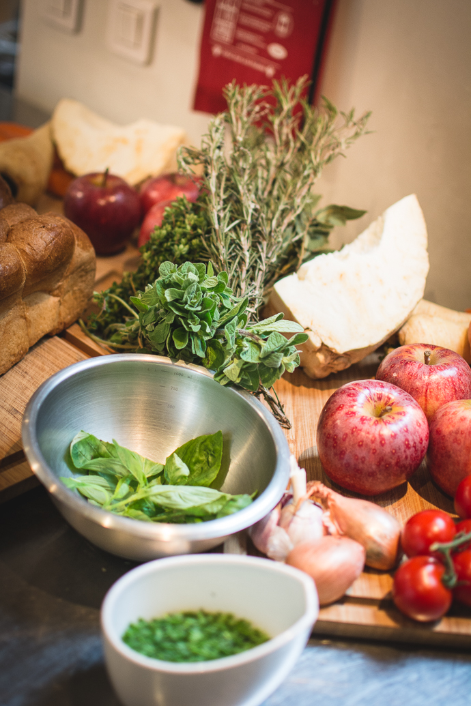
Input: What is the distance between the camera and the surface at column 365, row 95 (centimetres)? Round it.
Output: Estimated at 76 centimetres.
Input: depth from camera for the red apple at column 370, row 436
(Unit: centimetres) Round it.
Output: It's 52 centimetres away.
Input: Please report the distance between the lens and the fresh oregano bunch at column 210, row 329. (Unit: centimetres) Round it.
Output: I'd estimate 53 centimetres.
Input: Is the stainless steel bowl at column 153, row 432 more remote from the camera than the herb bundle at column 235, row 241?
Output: nope
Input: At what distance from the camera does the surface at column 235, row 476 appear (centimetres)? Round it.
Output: That's 53 centimetres.
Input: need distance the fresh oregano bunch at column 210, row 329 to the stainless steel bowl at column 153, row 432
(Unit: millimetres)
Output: approx 85 millimetres
